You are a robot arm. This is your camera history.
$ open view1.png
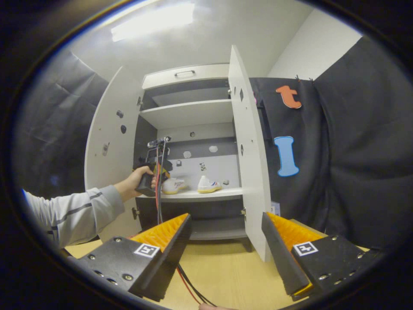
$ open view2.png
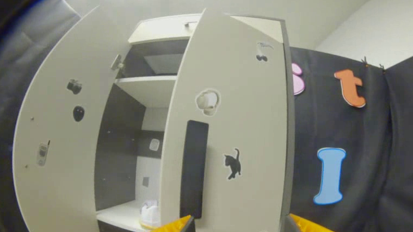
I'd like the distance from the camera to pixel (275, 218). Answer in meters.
0.272 m.
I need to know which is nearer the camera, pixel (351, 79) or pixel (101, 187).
Pixel (101, 187).
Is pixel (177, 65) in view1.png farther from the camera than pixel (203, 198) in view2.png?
Yes.
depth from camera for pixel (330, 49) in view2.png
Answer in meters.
1.522 m.
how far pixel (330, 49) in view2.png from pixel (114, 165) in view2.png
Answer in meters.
2.260 m.
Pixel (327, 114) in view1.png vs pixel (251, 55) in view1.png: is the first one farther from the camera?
No.
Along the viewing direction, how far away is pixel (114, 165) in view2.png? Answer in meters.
0.508 m.
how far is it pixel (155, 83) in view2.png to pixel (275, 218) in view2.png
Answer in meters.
0.515 m.
